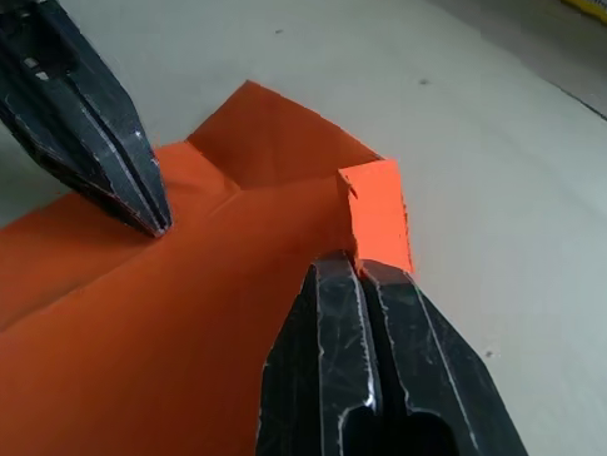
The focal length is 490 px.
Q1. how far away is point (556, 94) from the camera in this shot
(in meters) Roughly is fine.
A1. ~0.22 m

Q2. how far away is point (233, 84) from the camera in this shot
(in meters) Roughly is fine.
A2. ~0.21 m

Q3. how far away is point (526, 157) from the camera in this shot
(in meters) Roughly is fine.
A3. ~0.19 m

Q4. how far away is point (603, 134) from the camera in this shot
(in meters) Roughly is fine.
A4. ~0.20 m

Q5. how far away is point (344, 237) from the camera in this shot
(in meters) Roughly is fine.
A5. ~0.11 m

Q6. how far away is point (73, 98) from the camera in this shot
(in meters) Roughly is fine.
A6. ~0.14 m

